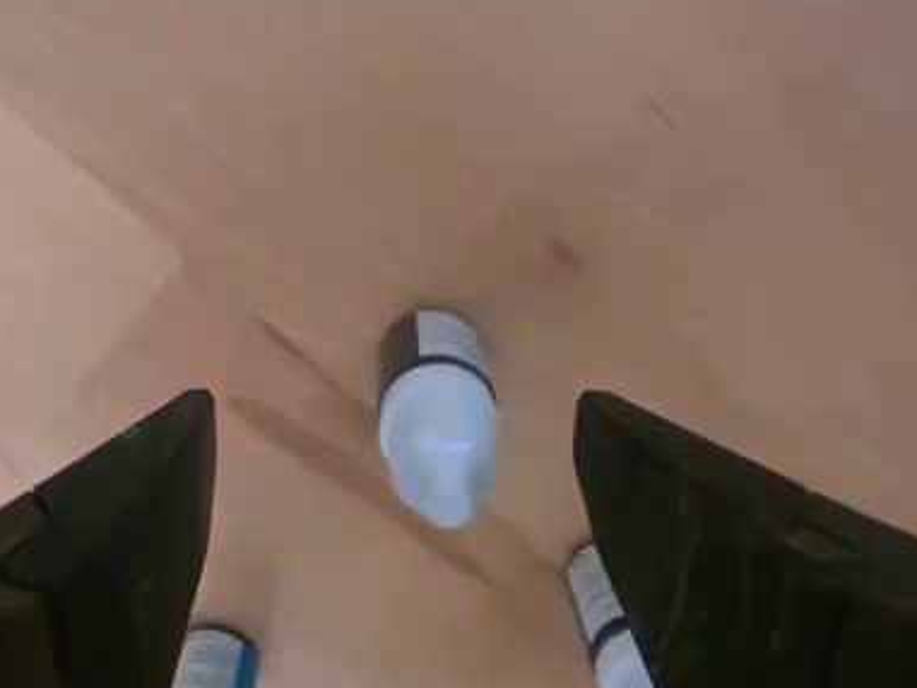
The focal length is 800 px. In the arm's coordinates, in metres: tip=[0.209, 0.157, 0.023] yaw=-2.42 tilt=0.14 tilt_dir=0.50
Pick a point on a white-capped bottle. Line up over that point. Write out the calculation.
White-capped bottle: pixel (436, 412)
Going straight down, the gripper lands at: (425, 400)
Error right in the image ~ 0.002 m
Error up in the image ~ -0.001 m
Image right, in the arm's axes = (cos(yaw), sin(yaw)) = (cos(-2.42), sin(-2.42)) = (-0.751, -0.661)
Image up, in the arm's axes = (-sin(yaw), cos(yaw)) = (0.661, -0.751)
Move = error right * image right + error up * image up = 0.002 * (-0.751, -0.661) + (-0.001) * (0.661, -0.751) = (-0.002, -0.001) m
Goal = tip + move = (0.209, 0.157) + (-0.002, -0.001) = (0.207, 0.156) m
Length of the move = sqrt((-0.002)**2 + (-0.001)**2) = 0.002 m
Lined up already (within 0.02 m)? 0.002 < 0.02, so yes
